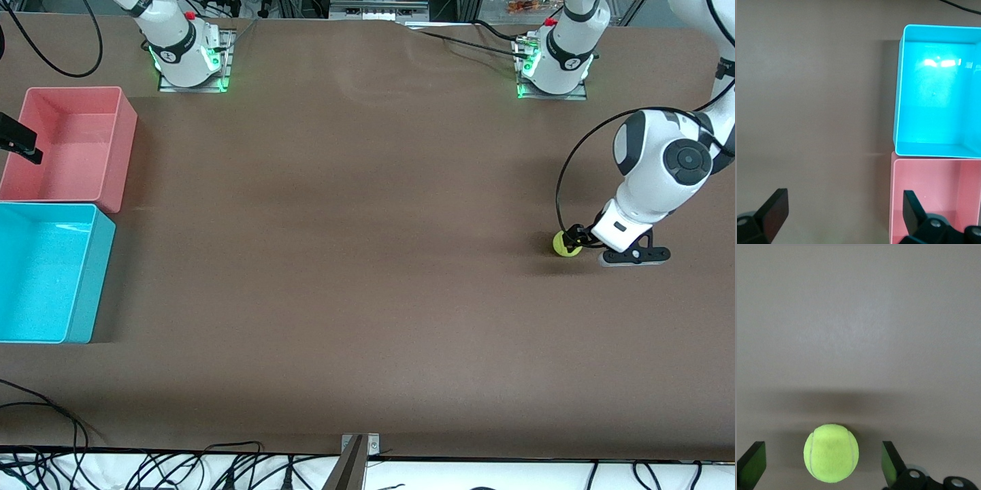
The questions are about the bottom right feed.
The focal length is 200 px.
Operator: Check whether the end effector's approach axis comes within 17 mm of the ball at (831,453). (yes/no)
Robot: No
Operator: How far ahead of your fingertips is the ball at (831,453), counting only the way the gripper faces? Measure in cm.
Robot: About 4.9 cm
